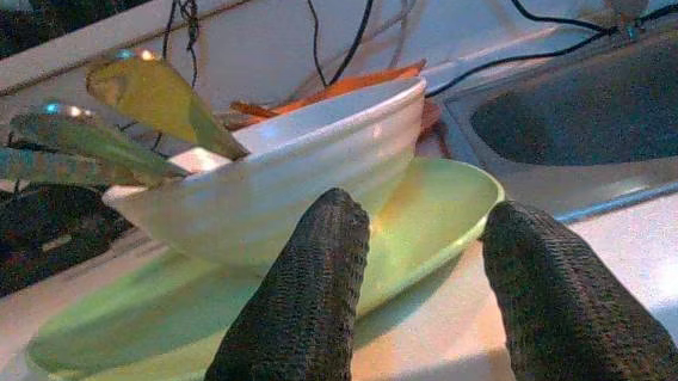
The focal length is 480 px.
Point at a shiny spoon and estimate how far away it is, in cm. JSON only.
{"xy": [136, 85], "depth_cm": 12.5}
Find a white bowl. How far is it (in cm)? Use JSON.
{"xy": [232, 214], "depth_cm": 18.1}
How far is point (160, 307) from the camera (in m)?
0.248
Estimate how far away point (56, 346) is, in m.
0.222
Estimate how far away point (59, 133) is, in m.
0.134
